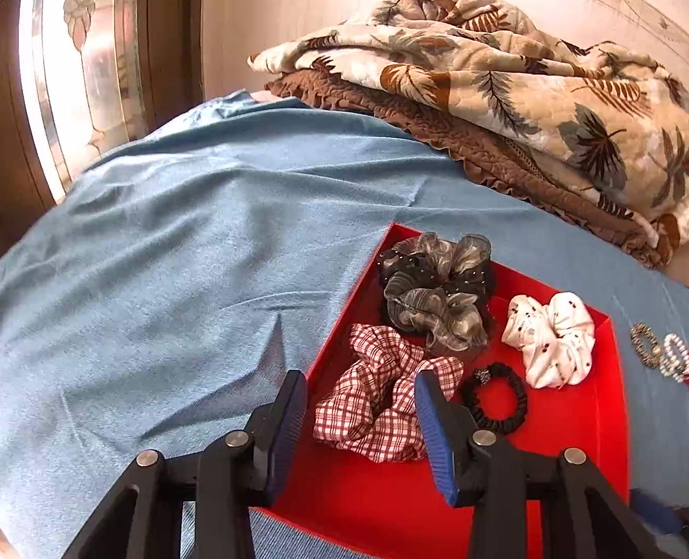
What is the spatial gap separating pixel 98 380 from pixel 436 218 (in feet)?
1.157

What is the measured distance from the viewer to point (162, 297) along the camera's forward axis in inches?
8.81

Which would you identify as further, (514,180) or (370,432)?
(514,180)

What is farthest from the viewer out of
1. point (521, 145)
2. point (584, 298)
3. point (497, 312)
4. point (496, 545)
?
point (521, 145)

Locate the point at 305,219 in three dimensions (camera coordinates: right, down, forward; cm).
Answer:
(-3.9, -6.0, 31.0)

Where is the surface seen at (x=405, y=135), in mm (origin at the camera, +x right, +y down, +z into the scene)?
(93, -228, 449)

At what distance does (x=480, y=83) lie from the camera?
1.203ft

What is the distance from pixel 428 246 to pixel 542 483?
0.192 meters

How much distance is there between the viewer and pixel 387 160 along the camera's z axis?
400mm

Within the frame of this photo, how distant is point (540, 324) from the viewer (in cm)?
19.0

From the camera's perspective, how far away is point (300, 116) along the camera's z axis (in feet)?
1.463

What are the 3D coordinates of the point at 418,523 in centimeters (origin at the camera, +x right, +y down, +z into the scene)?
(3.9, 13.5, 13.0)

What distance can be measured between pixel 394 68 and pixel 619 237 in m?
0.478

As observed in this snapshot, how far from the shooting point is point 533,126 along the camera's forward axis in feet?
1.141

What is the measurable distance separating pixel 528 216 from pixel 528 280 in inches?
8.08

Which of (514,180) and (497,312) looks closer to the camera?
(497,312)

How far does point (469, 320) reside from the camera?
0.187 metres

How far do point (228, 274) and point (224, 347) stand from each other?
0.070 m

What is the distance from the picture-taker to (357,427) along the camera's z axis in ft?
0.478

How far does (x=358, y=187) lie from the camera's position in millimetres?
356

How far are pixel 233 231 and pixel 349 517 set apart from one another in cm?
25.1

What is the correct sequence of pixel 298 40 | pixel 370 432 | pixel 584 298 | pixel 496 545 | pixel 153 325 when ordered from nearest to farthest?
pixel 496 545 → pixel 370 432 → pixel 153 325 → pixel 584 298 → pixel 298 40

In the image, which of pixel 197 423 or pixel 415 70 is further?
pixel 415 70
